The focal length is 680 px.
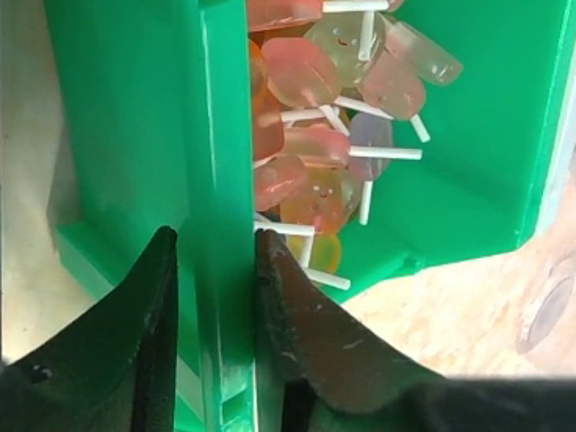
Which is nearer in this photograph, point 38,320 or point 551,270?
point 38,320

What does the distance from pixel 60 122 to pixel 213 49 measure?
8.7 centimetres

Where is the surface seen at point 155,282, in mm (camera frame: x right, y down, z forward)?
(-22, 11, 109)

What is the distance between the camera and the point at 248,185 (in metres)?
0.119

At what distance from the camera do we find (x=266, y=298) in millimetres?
107

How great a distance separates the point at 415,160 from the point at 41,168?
0.117 meters

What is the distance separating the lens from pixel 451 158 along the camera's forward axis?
0.709 ft

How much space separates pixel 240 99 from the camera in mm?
108

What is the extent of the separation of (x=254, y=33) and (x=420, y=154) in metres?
0.064

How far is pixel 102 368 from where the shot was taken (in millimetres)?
75

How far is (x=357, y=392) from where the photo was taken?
0.069 metres

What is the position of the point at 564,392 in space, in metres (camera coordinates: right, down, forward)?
(0.013, 0.009, 0.035)

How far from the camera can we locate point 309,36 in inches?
7.05

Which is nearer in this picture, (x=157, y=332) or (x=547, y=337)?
(x=157, y=332)

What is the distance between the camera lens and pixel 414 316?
0.378 m

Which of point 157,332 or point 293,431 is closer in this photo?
point 293,431

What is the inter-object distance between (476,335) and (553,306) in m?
0.114
